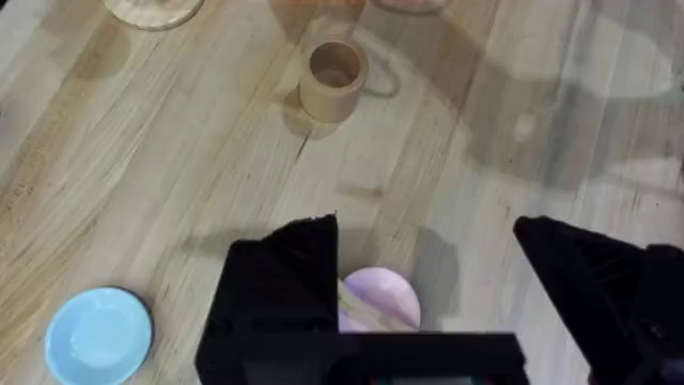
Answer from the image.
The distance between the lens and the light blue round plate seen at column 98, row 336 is 0.314m.
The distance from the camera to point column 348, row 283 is 0.339m.
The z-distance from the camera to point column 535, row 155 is 0.398m.
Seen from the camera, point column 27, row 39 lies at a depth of 0.366m.
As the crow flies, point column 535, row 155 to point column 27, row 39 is 0.507m.
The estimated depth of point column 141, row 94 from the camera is 0.367m.
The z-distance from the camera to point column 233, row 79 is 0.380m.
